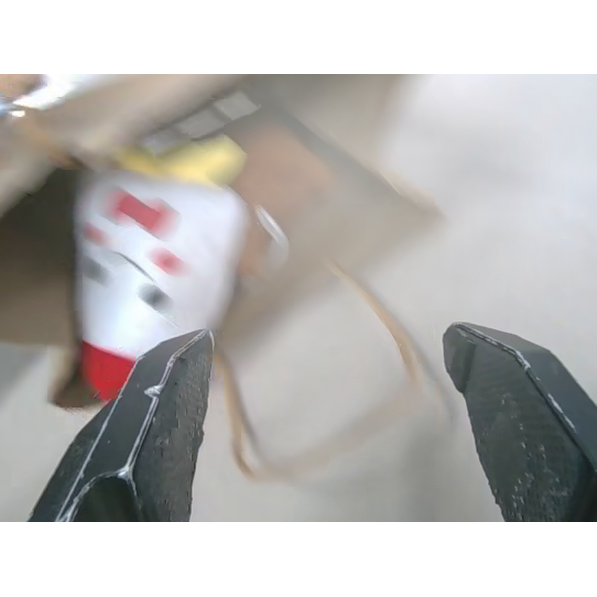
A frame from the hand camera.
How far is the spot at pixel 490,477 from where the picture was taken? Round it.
0.08 m
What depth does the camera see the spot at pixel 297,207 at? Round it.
0.20 m
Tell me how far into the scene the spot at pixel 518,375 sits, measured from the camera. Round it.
0.07 m
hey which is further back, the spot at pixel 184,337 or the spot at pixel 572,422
The spot at pixel 184,337
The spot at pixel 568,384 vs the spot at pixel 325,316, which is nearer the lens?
The spot at pixel 568,384
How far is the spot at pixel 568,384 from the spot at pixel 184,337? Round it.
0.07 m
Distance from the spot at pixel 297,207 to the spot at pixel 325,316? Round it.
0.05 m
